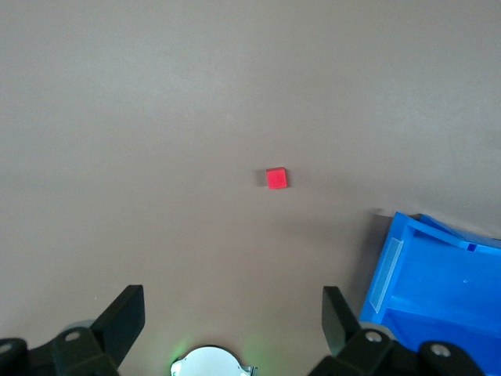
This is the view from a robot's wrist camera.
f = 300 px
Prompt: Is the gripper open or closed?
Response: The gripper is open, with its two fingers well apart.

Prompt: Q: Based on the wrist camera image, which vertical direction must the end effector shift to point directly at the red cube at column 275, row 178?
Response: up

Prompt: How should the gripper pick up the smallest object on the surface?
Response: Pinch opposite sides gently.

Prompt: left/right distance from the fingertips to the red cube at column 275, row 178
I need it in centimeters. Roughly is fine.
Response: 5 cm to the right

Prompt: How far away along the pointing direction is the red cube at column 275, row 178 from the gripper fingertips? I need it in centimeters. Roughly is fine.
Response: 44 cm

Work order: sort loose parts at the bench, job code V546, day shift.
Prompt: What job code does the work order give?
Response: V546

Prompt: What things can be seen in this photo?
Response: There is a small red cube, a blue plastic bin, a rounded white object and two black gripper fingers on or above a plain grey surface.

